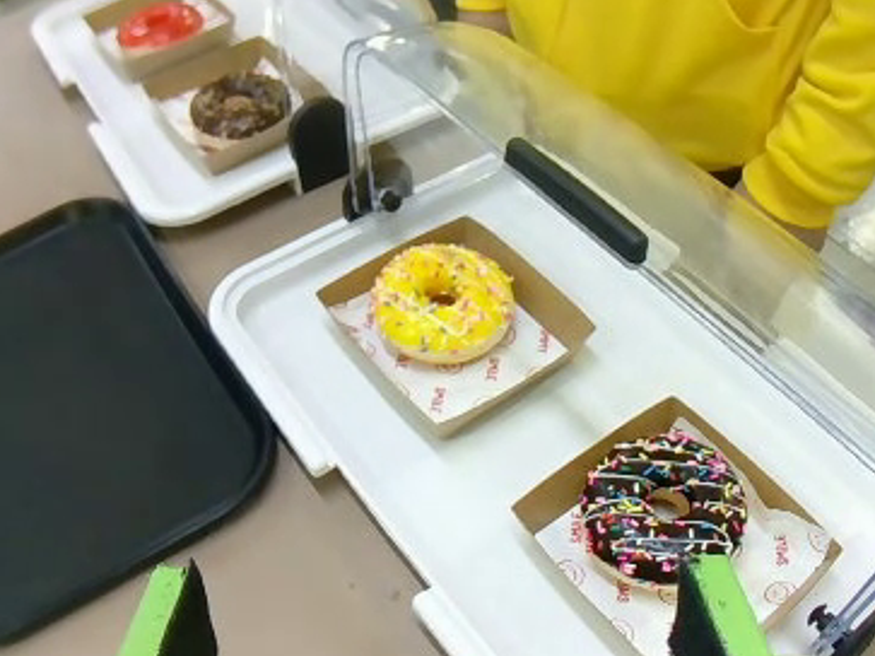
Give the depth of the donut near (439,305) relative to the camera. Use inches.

Roughly 23 inches.

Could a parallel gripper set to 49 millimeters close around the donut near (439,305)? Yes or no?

no

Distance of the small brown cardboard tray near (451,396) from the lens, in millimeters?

Looks like 556 millimeters.

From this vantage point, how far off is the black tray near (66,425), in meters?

It's about 0.57 meters away.

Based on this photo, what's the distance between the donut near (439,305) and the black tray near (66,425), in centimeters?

I get 28 centimeters.

